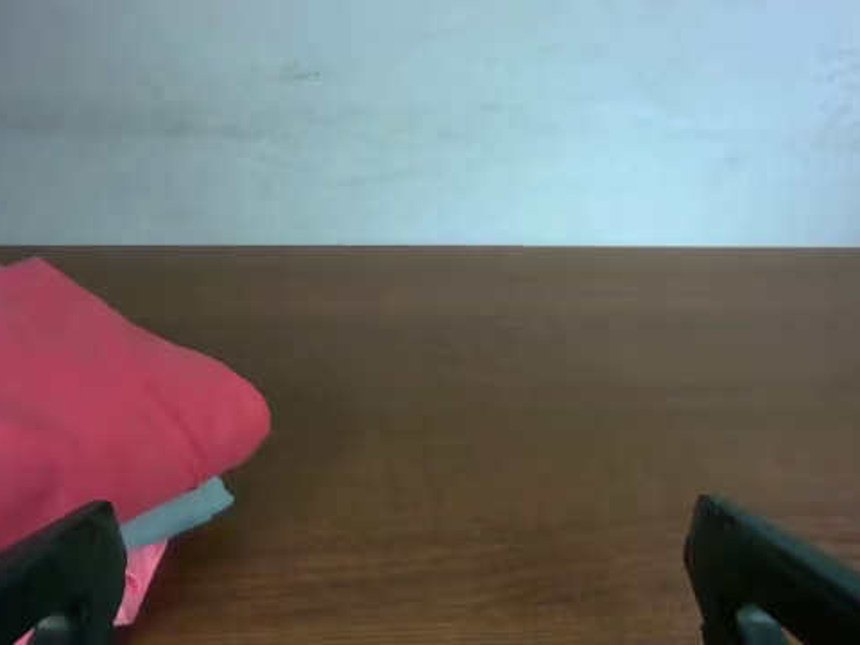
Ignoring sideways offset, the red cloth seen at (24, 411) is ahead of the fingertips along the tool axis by 10.0 centimetres.
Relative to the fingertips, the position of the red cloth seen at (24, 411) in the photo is higher.
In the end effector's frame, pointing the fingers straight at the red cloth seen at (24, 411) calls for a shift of 13.7 centimetres left and 4.6 centimetres down.
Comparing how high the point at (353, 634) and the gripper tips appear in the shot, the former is lower.
